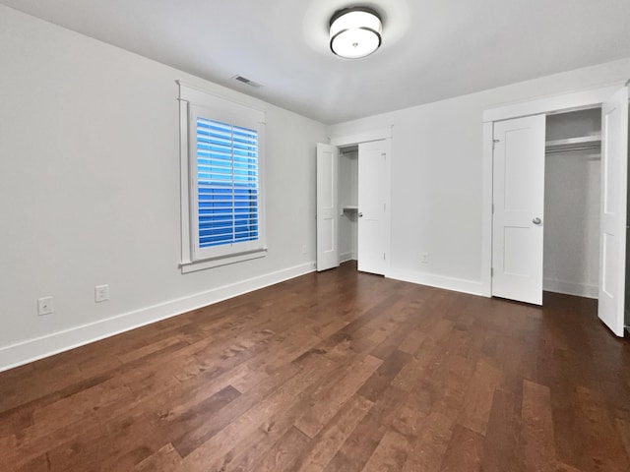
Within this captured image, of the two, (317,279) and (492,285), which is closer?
(492,285)

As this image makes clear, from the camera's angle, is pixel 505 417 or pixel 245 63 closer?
pixel 505 417

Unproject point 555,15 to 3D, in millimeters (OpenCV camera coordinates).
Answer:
(1761, -1617, 2000)

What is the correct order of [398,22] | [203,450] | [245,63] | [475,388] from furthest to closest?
1. [245,63]
2. [398,22]
3. [475,388]
4. [203,450]

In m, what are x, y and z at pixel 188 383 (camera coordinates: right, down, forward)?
(-0.83, 0.97, 1.79)

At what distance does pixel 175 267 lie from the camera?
9.64 ft

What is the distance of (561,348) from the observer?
219 centimetres

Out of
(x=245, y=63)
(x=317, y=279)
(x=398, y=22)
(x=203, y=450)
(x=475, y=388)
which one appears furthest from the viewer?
(x=317, y=279)

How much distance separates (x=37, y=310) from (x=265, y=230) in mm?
2349

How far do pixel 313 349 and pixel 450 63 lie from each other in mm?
2983

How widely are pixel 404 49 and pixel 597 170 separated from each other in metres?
2.80

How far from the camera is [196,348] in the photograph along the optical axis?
7.36 ft

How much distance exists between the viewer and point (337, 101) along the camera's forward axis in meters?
3.72

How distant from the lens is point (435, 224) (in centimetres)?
380

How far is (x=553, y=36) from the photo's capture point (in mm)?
2262

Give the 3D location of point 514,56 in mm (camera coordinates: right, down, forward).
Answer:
(1881, -1696, 2580)

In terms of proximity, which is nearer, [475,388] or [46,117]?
[475,388]

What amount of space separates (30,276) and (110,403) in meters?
1.27

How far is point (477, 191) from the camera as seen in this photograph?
344 centimetres

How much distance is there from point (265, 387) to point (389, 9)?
2.72 metres

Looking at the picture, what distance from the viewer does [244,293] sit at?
3605mm

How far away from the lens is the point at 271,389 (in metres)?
1.73

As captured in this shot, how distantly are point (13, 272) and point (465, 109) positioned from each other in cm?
477
